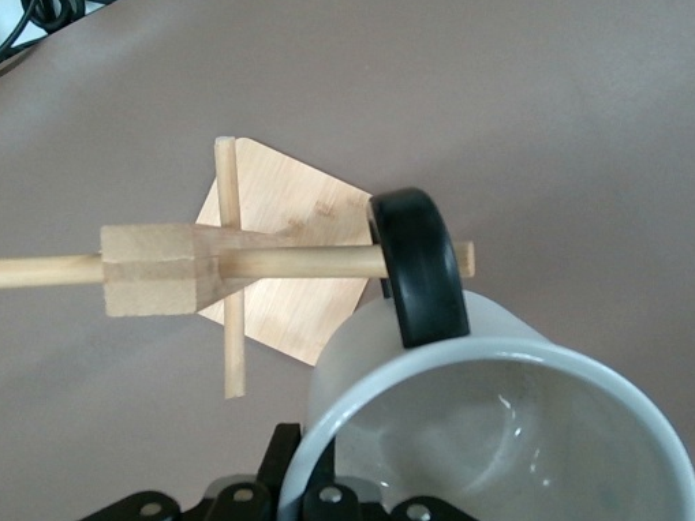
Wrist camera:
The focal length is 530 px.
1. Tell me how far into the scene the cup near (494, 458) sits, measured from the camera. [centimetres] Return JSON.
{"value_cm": 18.9}
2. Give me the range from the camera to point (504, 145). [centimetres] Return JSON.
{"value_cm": 48.3}
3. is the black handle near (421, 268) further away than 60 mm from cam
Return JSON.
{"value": true}
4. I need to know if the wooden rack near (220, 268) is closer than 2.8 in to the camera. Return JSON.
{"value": false}
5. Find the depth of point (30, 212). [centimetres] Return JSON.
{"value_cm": 47.7}
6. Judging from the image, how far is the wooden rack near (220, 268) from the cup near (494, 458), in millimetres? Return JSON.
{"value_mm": 118}
